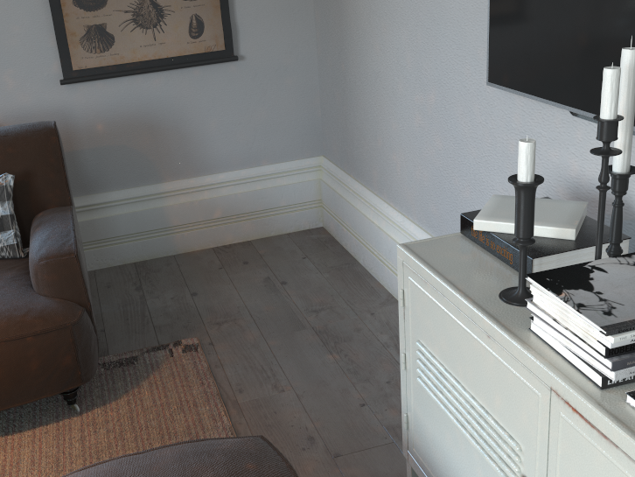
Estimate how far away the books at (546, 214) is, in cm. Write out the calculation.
Edge pixels: (480, 210), (584, 220)
Physical size: about 21.9 cm
Apparent size = sqrt((584 - 480)^2 + (220 - 210)^2) = 104 px
Focal length: about 780 px
Distance from the camera = focal length * physical size / apparent size = 780 * 21.9 / 104 = 164.2 cm
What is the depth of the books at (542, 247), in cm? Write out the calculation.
Edge pixels: (460, 232), (629, 242)
Physical size: about 35.2 cm
Apparent size = sqrt((629 - 460)^2 + (242 - 232)^2) = 169 px
Distance from the camera = focal length * physical size / apparent size = 780 * 35.2 / 169 = 162.5 cm
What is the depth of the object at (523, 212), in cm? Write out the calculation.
Edge pixels: (529, 139), (513, 305)
Physical size: about 29.8 cm
Apparent size = sqrt((529 - 513)^2 + (305 - 139)^2) = 167 px
Distance from the camera = focal length * physical size / apparent size = 780 * 29.8 / 167 = 139.2 cm
